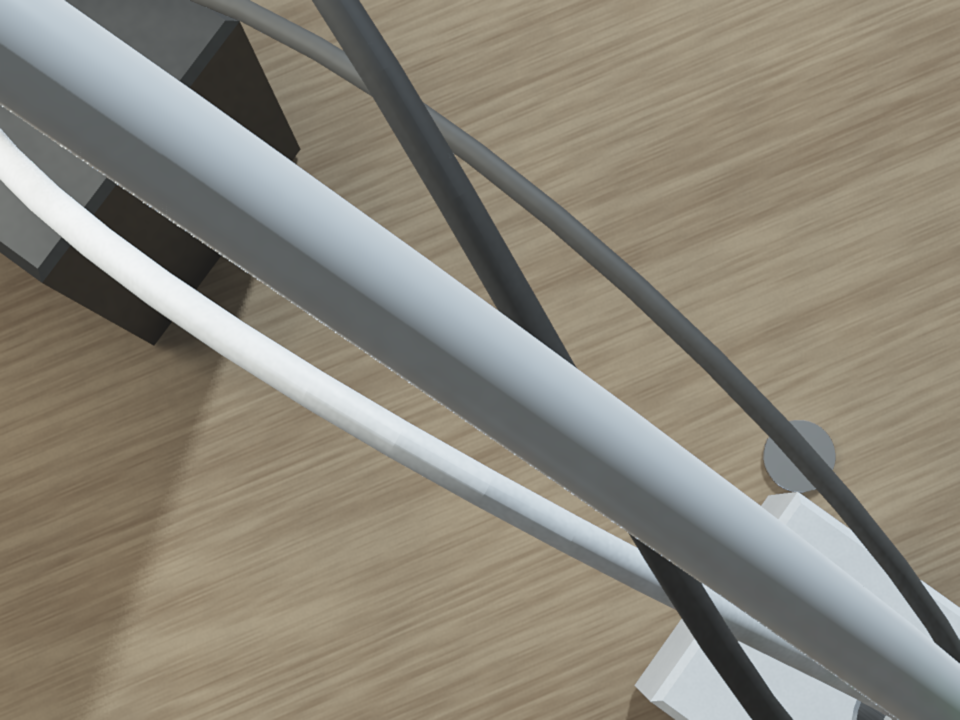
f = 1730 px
Q1. i need the depth for the point at [778, 2]
A1. 0.497m.

Q2. i need the depth for the point at [342, 257]
A2. 0.158m.

Q3. i need the depth for the point at [172, 248]
A3. 0.436m.

